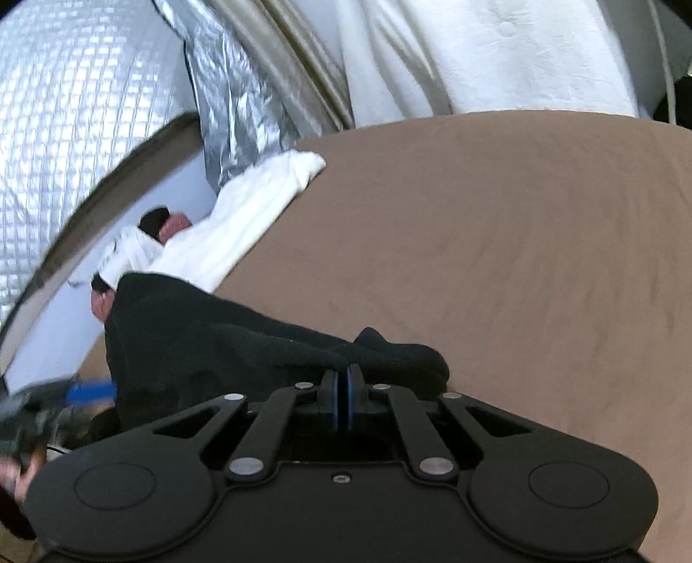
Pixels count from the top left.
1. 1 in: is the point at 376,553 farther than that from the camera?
yes
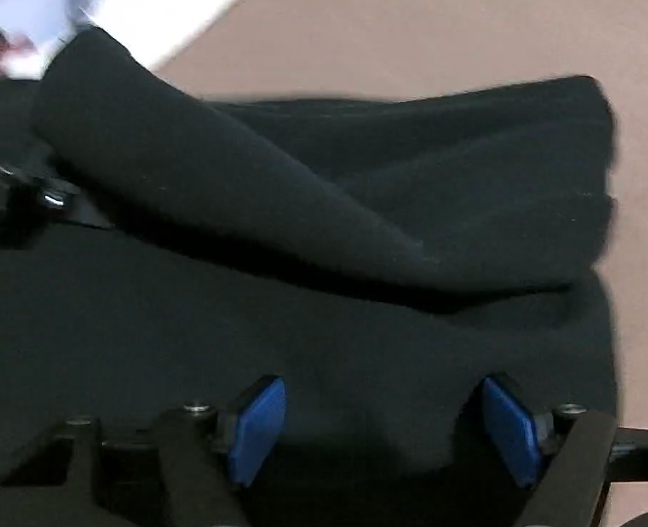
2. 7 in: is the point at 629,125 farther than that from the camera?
yes
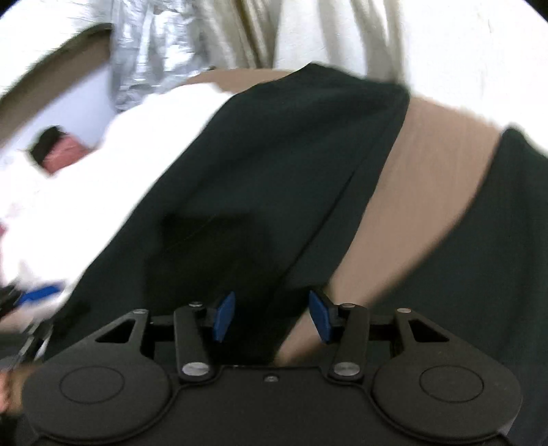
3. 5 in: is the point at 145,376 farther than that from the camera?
no
